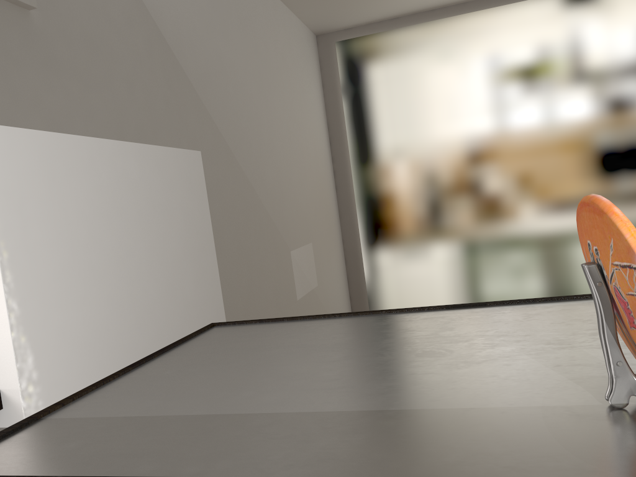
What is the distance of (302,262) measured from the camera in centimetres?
348

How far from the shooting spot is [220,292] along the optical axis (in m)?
2.34

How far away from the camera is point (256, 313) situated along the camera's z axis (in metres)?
2.69

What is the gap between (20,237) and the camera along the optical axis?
4.42ft

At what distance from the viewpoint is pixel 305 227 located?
3.63 meters

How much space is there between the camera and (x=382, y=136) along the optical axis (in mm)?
4396

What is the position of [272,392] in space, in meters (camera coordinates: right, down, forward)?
(-0.06, 0.19, 0.67)

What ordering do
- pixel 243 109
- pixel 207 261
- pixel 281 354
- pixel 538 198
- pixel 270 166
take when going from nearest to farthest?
pixel 281 354, pixel 207 261, pixel 243 109, pixel 270 166, pixel 538 198

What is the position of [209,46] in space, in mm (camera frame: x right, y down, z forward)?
(-495, -878, 2515)

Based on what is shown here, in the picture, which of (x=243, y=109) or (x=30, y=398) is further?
(x=243, y=109)

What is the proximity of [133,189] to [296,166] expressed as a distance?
1846mm

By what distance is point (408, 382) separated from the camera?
2.08ft

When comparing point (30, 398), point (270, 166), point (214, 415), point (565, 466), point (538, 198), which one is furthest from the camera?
point (538, 198)

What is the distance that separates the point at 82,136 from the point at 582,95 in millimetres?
3602

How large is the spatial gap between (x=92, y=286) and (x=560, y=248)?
11.6 feet

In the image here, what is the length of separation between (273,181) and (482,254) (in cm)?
196

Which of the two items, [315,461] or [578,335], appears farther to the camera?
[578,335]

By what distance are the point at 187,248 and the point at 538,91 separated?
3.09 meters

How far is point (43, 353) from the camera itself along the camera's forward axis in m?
1.38

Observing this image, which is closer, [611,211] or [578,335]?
[611,211]

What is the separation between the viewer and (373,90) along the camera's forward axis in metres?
4.38

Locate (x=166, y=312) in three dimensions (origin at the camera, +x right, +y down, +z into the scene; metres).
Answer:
(-0.53, 0.26, 1.93)

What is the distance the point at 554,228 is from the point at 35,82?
3674 mm
